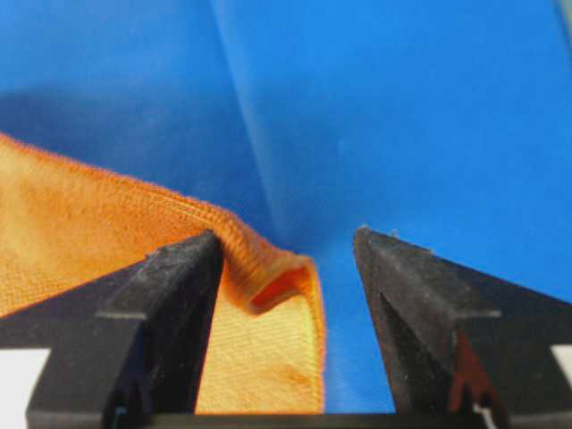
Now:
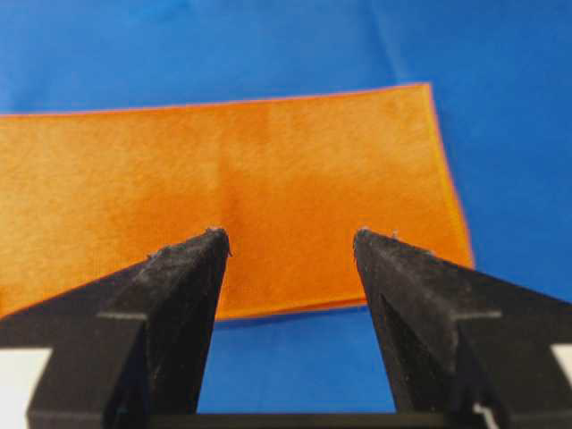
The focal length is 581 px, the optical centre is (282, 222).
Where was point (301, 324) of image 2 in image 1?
out of view
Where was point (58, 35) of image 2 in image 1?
out of view
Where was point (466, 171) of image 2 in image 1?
[332, 210]
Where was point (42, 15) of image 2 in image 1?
out of view
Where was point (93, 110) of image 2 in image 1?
out of view
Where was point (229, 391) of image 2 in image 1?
out of view
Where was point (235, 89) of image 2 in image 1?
out of view
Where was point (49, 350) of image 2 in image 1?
on the gripper
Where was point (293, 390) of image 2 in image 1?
out of view
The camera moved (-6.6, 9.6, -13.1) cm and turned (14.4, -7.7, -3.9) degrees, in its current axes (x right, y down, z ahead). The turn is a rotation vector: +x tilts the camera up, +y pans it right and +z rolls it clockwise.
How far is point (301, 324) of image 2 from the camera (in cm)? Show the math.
Same point in image 1: out of view, so can't triangulate
Depth ≈ 32.5 cm
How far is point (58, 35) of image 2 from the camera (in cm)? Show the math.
Same point in image 1: out of view, so can't triangulate
Depth ≈ 41.3 cm
